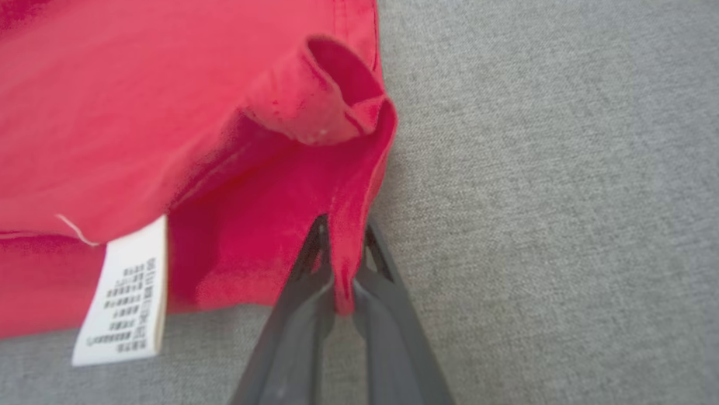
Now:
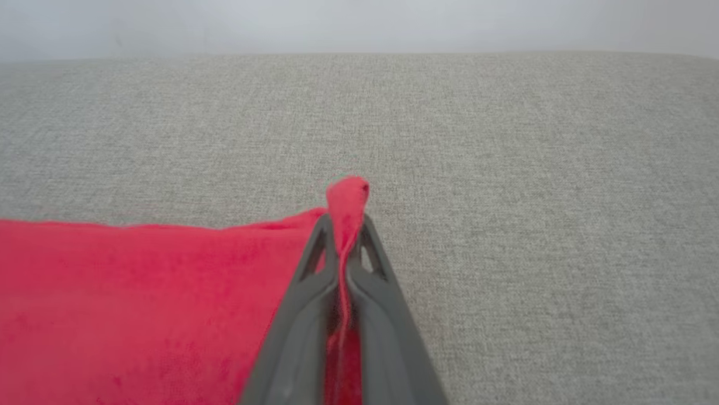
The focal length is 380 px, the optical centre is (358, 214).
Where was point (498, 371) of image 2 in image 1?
out of view
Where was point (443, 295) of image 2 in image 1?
out of view
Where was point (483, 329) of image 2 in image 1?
out of view
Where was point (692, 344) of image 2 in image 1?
out of view
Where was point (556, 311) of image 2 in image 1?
out of view
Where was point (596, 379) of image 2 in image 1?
out of view
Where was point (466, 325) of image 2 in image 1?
out of view
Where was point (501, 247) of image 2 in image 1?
out of view
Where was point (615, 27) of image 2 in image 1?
out of view
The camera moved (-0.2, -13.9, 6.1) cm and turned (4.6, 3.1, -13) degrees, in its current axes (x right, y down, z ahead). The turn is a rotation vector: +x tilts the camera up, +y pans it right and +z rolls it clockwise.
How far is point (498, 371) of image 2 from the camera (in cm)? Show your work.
In image 1: out of view, so can't triangulate
Depth ~ 12.3 cm
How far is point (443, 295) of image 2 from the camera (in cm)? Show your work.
In image 1: out of view, so can't triangulate
Depth ~ 14.1 cm
